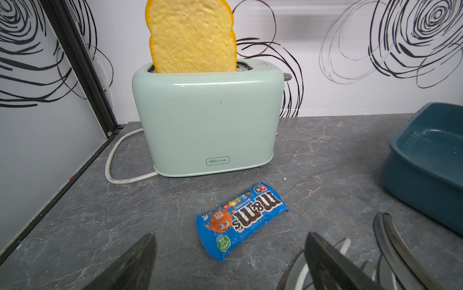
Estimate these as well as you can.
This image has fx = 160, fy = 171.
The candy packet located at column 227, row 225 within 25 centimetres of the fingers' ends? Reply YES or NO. YES
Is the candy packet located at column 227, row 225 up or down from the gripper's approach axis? down
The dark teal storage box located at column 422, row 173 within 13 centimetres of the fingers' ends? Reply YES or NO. NO
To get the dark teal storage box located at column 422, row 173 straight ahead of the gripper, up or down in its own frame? down
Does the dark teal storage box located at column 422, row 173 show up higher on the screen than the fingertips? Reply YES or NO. YES
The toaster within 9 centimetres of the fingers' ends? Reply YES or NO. NO
